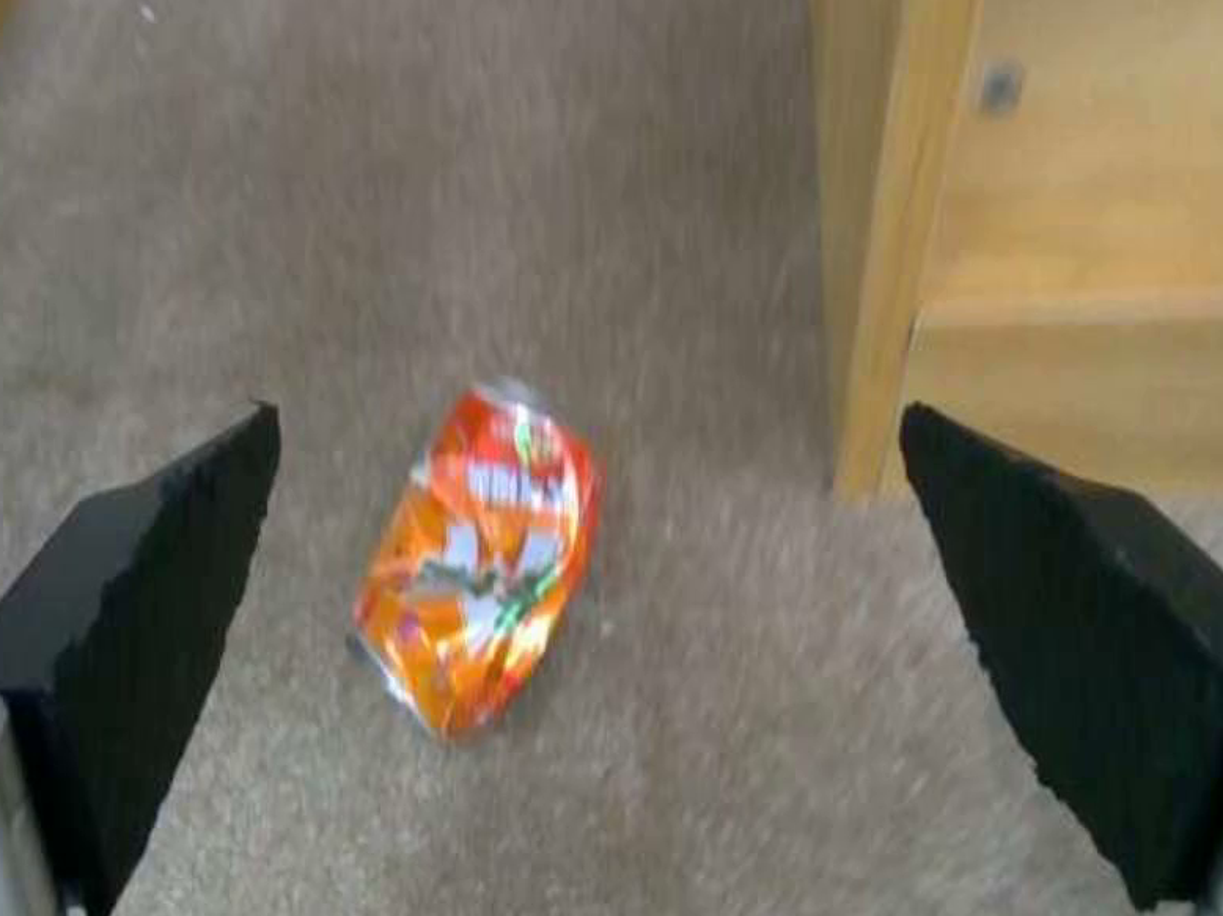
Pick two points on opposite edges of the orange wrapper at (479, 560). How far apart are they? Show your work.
True size ≈ 8.2 cm
Edges: (392, 518), (566, 603)
Size in pixels = sqrt((566 - 392)^2 + (603 - 518)^2) = 194 px
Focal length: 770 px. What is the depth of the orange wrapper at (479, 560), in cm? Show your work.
Distance from the camera = focal length * true size / size in pixels = 770 * 8.2 / 194 = 32.5 cm
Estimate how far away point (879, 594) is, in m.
0.326
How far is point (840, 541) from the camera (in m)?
0.337
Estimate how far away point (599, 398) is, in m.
0.391
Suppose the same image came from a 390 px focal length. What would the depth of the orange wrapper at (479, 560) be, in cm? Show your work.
Distance from the camera = focal length * true size / size in pixels = 390 * 8.2 / 194 = 16.5 cm
